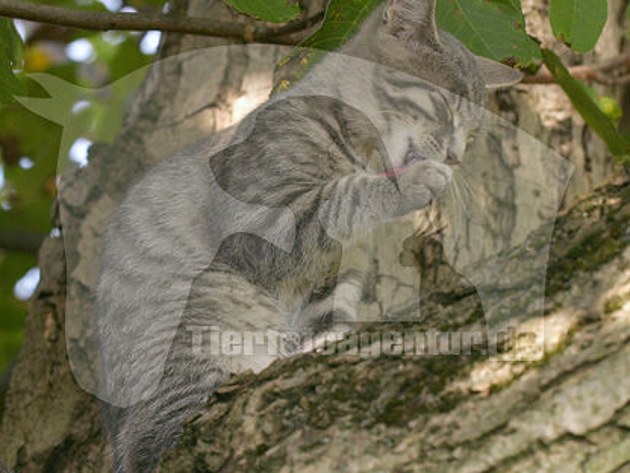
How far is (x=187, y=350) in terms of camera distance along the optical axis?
2716 millimetres

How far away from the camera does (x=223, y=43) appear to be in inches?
140

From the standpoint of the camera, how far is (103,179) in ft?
11.2

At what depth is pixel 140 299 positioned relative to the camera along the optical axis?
288 cm

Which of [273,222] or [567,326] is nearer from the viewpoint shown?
[567,326]

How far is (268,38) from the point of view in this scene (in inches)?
112

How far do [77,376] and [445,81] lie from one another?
5.81 ft

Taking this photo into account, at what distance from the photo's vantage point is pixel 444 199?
10.2ft

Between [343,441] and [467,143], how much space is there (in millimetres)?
1871

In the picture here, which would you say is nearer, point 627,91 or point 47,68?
point 47,68

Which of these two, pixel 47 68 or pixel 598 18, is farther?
pixel 47 68

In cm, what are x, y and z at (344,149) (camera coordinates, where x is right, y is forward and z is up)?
(11, 312, 32)

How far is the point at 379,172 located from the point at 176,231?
0.76 m

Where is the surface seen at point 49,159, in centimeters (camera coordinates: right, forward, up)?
(-124, 396, 36)

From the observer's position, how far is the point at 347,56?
3.26 m

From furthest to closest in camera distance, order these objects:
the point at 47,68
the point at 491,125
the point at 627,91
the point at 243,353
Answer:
the point at 627,91
the point at 47,68
the point at 491,125
the point at 243,353

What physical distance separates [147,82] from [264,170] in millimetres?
1018

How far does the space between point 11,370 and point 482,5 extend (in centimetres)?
269

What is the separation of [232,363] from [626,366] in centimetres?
140

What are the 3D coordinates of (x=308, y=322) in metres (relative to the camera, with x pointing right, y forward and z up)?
(-0.02, 3.04, -0.31)

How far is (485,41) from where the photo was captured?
6.85 ft

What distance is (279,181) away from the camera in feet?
9.58

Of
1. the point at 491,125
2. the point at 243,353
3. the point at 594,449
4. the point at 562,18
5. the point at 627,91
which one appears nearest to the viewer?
the point at 594,449
